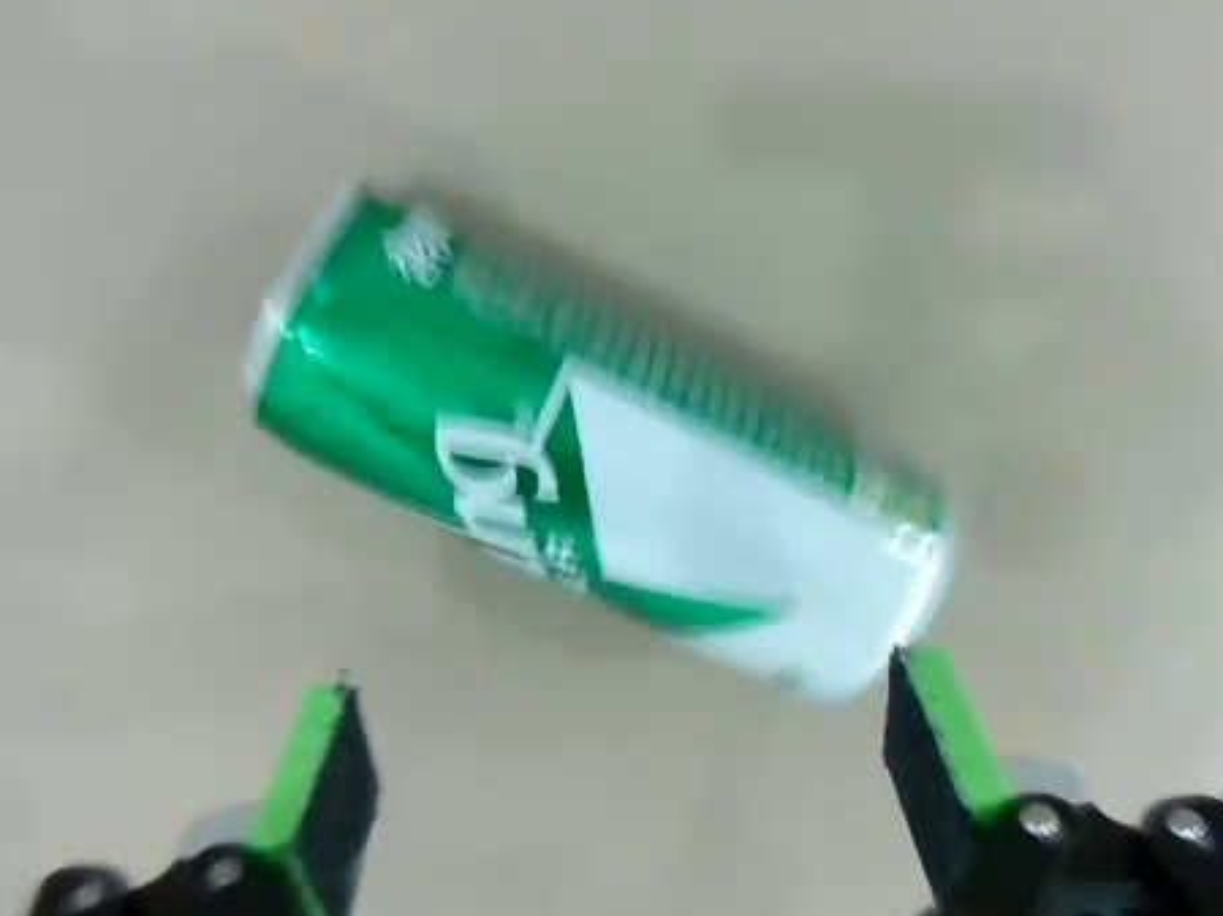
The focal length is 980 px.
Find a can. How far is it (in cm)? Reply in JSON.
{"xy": [428, 362], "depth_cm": 15.9}
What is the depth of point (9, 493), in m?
0.219
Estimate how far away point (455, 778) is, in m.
0.243
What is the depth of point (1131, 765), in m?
0.254
